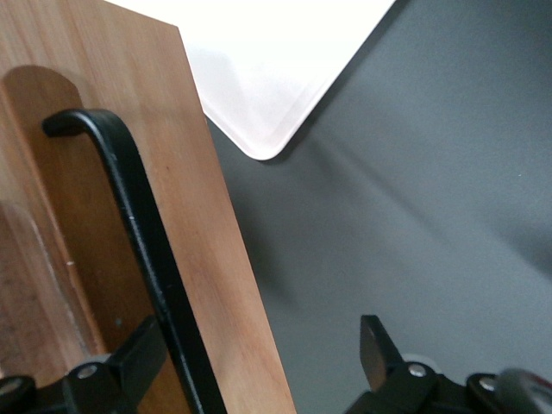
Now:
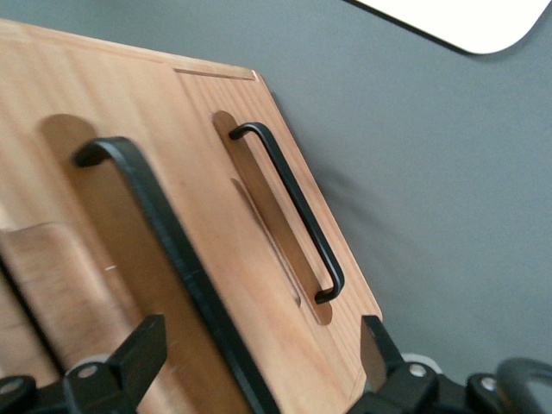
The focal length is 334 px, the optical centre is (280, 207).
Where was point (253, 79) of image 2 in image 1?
hidden
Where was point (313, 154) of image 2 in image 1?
hidden
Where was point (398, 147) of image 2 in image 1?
hidden
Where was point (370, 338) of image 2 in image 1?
on the gripper
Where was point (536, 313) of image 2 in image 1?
[284, 351]
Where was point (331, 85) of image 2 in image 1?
hidden
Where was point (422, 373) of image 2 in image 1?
on the gripper
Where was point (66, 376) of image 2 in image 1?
on the gripper
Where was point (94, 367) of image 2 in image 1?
on the gripper
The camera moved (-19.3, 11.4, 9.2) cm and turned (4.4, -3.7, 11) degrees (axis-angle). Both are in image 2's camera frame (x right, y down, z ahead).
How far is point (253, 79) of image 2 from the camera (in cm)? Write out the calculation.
In image 1: hidden, so can't triangulate
Depth ≈ 38.1 cm
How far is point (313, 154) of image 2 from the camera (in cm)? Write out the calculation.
In image 1: hidden, so can't triangulate
Depth ≈ 40.3 cm
